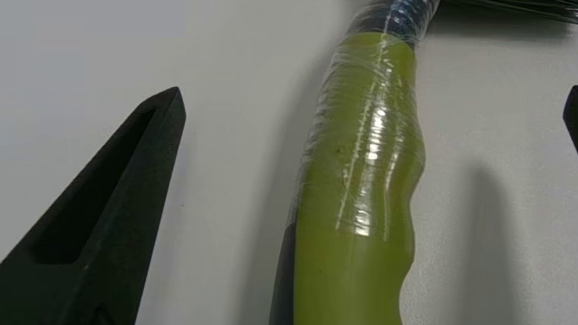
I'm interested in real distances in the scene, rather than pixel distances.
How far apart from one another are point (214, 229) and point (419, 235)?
0.175 feet

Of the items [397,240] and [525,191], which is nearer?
[397,240]

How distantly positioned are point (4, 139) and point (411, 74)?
10.8 cm

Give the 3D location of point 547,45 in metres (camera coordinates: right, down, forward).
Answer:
(0.086, -0.038, 0.157)

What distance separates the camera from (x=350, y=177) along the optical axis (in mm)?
103

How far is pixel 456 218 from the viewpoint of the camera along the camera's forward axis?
13.4cm

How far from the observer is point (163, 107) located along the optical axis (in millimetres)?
112

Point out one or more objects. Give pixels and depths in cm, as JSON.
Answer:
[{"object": "brush", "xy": [358, 189], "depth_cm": 10.2}]

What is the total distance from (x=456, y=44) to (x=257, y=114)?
0.068 meters

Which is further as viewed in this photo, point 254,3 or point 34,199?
point 254,3

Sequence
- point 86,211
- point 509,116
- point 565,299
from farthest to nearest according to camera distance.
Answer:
point 509,116 → point 565,299 → point 86,211

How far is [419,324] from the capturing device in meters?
0.124

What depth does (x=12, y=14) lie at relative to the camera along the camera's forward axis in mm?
157

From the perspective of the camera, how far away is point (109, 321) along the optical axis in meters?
0.083

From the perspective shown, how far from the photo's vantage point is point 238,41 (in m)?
0.155

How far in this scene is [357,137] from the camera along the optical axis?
10.6cm

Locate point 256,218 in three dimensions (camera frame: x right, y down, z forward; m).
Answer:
(-0.008, 0.014, 0.135)
